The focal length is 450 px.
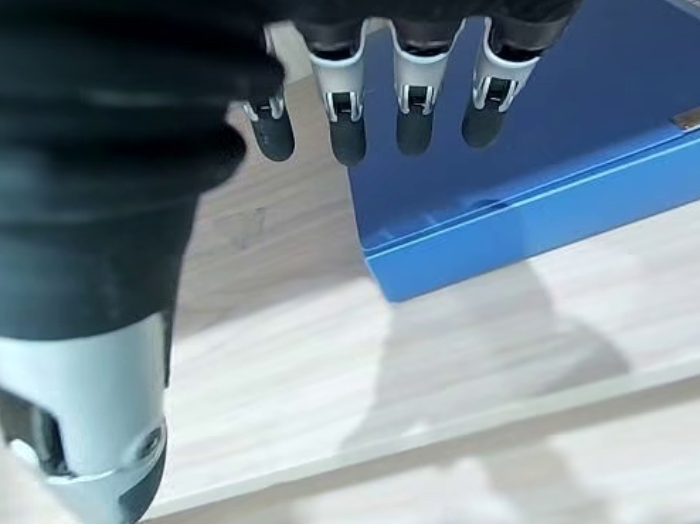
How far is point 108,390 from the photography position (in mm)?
83

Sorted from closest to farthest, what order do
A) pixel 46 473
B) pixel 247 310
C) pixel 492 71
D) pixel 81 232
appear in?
pixel 81 232, pixel 46 473, pixel 492 71, pixel 247 310

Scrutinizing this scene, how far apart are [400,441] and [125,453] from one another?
148 millimetres

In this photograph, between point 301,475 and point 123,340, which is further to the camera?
point 301,475

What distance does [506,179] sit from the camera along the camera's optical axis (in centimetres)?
22.6

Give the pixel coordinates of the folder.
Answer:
(584, 135)

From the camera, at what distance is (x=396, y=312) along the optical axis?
0.842 ft

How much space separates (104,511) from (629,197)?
0.25 m

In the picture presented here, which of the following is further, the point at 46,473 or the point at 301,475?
the point at 301,475

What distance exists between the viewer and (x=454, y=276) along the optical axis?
249 mm

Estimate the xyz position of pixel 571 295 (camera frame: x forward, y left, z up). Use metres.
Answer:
(0.228, -0.111, -0.017)

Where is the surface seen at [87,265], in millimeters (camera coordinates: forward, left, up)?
(67, 40, -1)

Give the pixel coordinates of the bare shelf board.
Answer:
[328, 373]

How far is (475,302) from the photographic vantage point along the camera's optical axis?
243 millimetres

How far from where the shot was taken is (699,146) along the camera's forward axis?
0.21 metres

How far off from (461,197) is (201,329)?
0.19 metres

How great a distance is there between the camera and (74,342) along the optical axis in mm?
74

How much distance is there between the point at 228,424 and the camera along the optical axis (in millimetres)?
247

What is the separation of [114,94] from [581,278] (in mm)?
236
